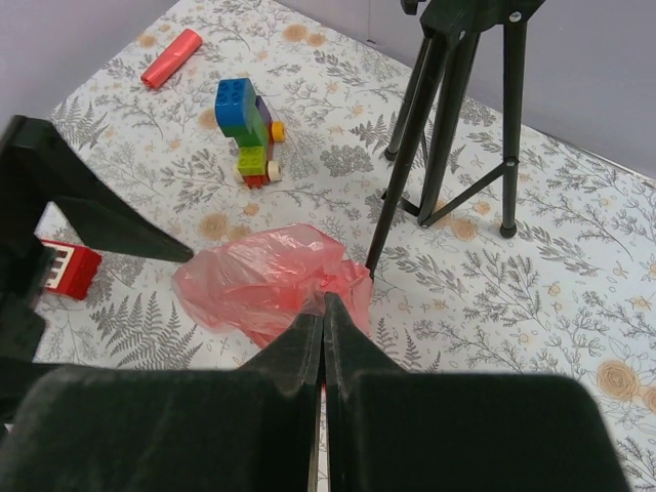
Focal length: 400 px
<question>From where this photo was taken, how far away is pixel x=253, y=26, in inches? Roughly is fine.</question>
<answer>26 inches</answer>
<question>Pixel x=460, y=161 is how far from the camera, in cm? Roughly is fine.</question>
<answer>53 centimetres</answer>
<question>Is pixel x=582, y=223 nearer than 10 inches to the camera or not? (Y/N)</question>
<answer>N</answer>
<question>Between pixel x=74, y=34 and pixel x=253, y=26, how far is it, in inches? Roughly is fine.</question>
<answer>12 inches</answer>
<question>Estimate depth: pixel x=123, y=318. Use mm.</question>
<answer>501 millimetres</answer>
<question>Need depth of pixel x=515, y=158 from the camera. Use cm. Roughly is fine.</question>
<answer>34 centimetres</answer>
